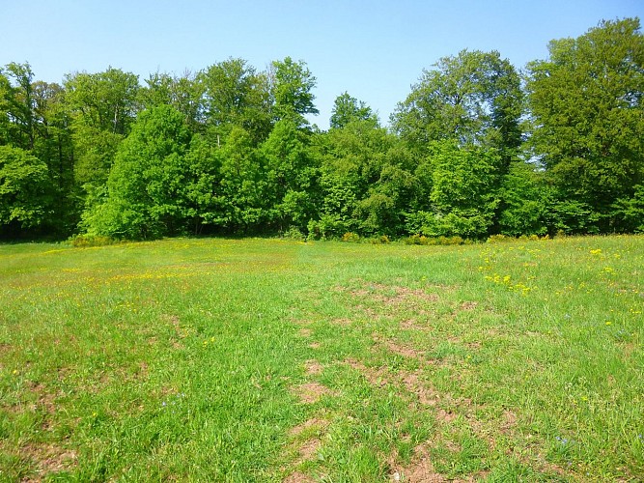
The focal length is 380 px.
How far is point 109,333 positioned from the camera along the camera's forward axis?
7715mm

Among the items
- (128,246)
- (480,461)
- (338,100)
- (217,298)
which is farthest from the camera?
(338,100)

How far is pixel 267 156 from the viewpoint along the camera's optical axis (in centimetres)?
4009

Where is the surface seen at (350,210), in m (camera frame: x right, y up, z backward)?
(3.14, 3.40, -41.09)

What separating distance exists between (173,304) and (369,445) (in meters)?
6.93

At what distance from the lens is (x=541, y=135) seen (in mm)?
36562

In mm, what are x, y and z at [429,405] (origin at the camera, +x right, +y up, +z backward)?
(1459, -2227, -5164)

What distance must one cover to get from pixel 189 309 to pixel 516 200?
123ft

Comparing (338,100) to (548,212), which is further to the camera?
(338,100)

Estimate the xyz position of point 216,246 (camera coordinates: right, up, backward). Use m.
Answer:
(-8.29, -0.42, -29.88)

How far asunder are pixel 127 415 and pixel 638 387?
691 centimetres

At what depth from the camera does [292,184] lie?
40750 millimetres

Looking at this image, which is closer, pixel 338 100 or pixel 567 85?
pixel 567 85

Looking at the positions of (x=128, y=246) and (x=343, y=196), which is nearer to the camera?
(x=128, y=246)

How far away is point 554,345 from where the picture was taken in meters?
6.44

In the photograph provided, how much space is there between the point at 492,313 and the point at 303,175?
33.8 metres

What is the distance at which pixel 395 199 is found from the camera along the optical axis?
39.9 meters

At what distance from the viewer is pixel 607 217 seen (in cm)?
3747

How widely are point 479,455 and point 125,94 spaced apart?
54326 mm

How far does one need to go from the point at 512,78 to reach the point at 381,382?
1795 inches

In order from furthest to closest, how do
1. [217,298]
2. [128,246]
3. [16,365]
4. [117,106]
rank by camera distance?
[117,106] > [128,246] > [217,298] > [16,365]

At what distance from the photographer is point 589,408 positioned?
475 cm

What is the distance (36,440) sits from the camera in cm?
489
